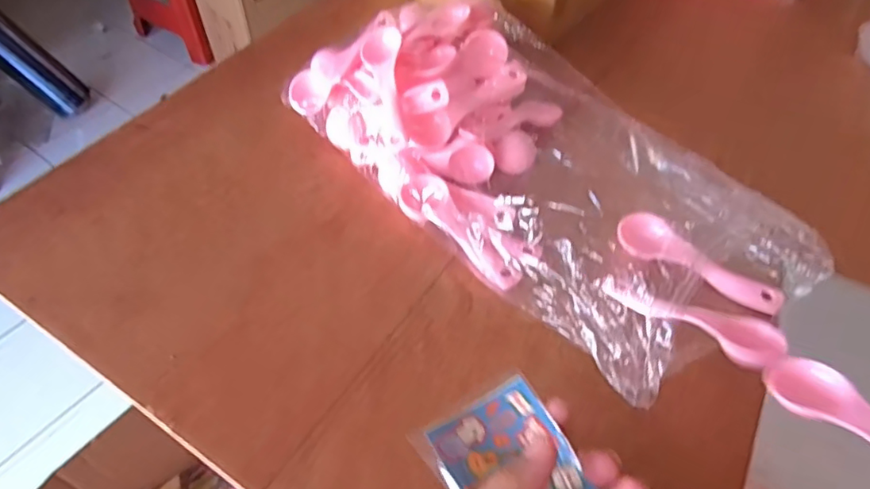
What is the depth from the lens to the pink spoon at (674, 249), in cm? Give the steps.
Edge pixels: (618, 222), (784, 300)
Real size parallel to the image plane ≈ 12.4 cm
Size in the image = sqrt((784 - 618)^2 + (300 - 222)^2) = 183 px
Focal length ≈ 580 px
Depth = focal length * real size / size in the image = 580 * 12.4 / 183 = 39.3 cm
